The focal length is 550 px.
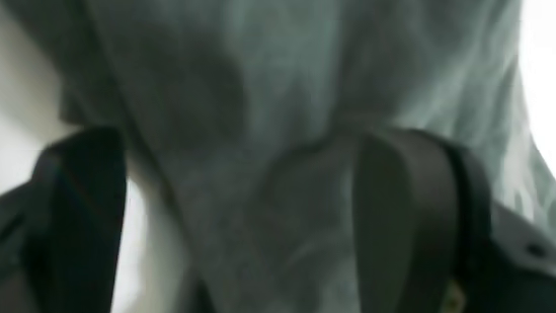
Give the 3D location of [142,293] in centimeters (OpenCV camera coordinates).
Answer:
(-3.6, 3.6, 14.2)

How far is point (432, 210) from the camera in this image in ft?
0.275

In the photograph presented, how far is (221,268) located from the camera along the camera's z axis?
140 mm

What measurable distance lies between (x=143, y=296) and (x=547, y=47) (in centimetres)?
25.5

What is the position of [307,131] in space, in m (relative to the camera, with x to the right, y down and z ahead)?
(0.007, -0.006, 0.145)

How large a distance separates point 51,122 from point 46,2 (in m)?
0.028

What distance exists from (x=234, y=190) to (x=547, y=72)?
221 mm

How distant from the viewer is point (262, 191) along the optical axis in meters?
0.144

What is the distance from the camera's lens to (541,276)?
2.90 inches

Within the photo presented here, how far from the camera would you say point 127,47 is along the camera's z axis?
128 millimetres

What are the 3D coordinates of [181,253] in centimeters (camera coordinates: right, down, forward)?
(-2.7, 2.7, 15.1)

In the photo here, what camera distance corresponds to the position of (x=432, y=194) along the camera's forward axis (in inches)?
3.33

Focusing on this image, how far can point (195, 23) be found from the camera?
0.129m

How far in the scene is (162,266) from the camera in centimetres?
14.7

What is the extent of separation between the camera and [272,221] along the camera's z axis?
0.467ft
